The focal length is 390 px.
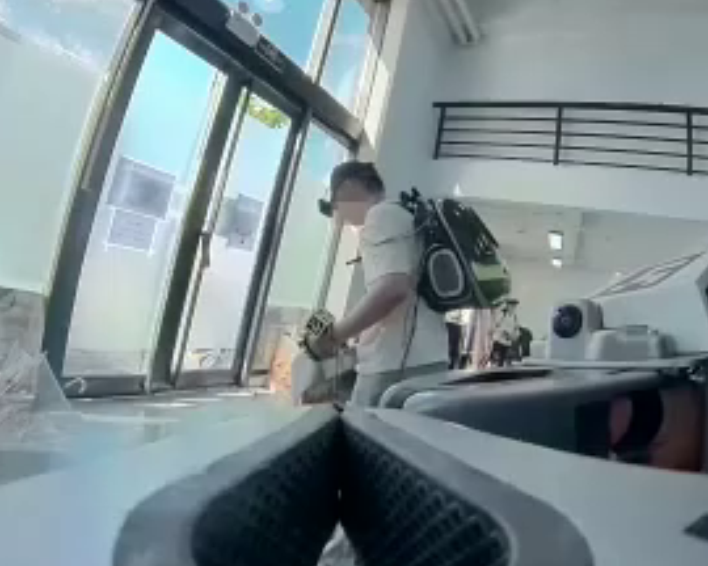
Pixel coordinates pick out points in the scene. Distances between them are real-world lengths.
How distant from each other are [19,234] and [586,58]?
5.63 meters

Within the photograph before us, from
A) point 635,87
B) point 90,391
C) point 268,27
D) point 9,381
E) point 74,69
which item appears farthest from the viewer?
point 635,87

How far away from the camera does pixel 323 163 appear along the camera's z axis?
3619 mm

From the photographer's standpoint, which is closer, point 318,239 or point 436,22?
point 318,239

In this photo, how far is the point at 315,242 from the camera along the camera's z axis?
12.231 feet

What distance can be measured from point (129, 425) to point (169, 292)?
887 mm

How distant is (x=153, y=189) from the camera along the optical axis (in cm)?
225.3

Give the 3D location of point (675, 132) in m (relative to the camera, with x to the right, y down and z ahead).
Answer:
(3.555, -1.506, 3.461)

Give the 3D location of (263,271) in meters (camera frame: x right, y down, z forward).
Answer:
(-0.741, -0.088, 3.194)

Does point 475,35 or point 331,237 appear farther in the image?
point 475,35

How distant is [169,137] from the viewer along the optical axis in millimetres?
2254

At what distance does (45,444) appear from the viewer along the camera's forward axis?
5.126 ft

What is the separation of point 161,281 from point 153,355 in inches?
19.70

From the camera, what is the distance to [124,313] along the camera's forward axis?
2.27 m

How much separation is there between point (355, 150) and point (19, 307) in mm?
3287

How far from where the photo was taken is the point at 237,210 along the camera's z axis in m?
2.88

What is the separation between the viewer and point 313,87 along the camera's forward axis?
10.341 feet

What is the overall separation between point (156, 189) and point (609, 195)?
4354 mm

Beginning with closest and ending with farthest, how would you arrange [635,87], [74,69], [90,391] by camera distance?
[74,69], [90,391], [635,87]

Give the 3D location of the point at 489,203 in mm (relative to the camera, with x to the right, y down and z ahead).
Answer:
(1625, -927, 4536)

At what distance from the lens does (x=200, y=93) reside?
92.78 inches

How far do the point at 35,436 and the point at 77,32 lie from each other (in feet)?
7.02
